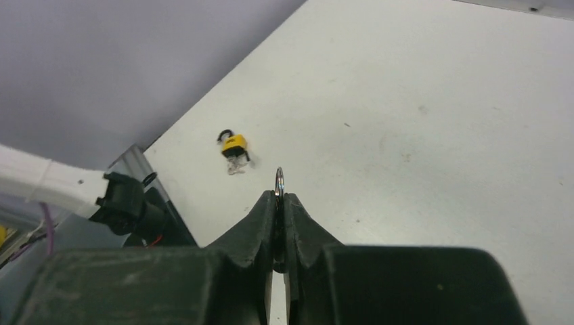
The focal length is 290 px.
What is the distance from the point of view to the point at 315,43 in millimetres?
696

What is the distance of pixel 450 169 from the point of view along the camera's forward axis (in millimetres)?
424

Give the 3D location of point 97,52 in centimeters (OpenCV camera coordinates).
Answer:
(-39.8, -23.2, 61.6)

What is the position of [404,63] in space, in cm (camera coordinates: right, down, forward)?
(22.8, -18.9, 55.9)

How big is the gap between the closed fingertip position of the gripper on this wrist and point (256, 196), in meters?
0.39

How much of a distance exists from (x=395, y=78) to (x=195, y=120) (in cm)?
46.8

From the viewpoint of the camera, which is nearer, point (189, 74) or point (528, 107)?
point (528, 107)

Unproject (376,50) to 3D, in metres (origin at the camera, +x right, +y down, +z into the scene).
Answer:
(0.190, -0.231, 0.606)

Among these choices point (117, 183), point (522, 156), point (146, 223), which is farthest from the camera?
point (146, 223)

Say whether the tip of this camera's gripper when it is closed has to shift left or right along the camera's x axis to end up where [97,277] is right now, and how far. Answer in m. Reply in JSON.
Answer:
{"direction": "left", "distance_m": 0.017}

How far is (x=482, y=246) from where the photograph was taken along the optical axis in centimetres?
36.1

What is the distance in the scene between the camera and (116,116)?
70.7 centimetres

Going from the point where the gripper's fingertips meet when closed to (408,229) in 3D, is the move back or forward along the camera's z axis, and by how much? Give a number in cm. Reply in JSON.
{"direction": "forward", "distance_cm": 25.6}

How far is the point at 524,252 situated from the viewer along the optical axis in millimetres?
342

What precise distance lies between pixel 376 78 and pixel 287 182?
10.43 inches

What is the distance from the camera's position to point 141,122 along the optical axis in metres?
0.75

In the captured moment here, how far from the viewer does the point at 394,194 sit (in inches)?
17.26

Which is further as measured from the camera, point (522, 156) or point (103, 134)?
point (103, 134)

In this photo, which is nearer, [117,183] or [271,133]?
[117,183]

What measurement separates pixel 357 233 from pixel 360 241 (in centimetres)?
1.2

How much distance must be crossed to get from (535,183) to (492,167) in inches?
1.95

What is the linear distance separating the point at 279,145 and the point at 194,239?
0.24 m

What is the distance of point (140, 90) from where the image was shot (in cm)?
70.9

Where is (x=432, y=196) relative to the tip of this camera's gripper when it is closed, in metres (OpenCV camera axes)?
(0.213, 0.030, 0.266)

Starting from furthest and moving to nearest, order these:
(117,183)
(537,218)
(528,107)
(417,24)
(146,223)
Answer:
(417,24), (146,223), (117,183), (528,107), (537,218)

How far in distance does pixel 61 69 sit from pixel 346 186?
613 mm

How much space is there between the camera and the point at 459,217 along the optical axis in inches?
15.28
